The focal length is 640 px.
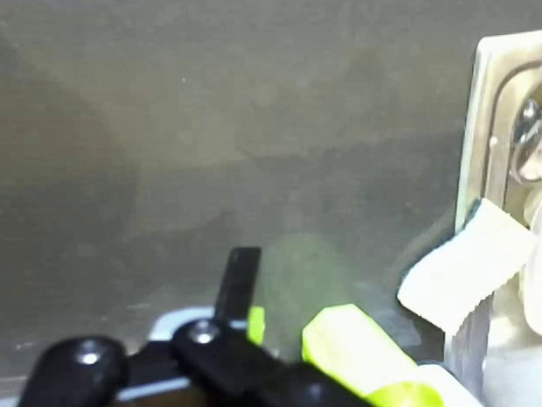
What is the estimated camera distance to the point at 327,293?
0.52 meters

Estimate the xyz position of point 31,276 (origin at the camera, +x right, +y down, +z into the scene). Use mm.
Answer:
(-164, 50, 456)

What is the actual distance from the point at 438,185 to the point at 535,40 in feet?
0.43

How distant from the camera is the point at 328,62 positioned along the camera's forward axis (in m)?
0.44

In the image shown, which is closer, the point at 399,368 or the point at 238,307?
the point at 238,307

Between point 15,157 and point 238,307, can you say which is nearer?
point 238,307

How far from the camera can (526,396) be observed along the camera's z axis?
0.69 meters

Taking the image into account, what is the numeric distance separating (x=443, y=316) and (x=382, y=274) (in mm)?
67

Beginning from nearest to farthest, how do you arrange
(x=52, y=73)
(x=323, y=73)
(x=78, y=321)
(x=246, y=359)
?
(x=246, y=359) → (x=52, y=73) → (x=323, y=73) → (x=78, y=321)

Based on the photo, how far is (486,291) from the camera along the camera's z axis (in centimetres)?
54.1

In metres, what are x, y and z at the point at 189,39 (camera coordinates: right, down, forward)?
(-0.051, -0.104, 0.412)

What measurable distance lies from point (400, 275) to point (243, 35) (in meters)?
0.24

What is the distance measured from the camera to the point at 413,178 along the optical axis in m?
0.50

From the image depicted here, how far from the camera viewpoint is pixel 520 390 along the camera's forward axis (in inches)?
27.46

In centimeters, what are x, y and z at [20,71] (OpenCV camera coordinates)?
(-15.0, -8.0, 40.0)

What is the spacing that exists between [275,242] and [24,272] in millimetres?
177

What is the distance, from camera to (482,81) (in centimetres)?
46.5

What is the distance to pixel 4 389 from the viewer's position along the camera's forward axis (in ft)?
1.58

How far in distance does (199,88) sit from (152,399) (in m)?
0.34

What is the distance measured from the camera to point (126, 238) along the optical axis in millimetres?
463

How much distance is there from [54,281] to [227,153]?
151 mm

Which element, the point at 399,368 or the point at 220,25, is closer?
the point at 220,25

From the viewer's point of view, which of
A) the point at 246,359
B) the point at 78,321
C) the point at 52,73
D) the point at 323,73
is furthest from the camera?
the point at 78,321
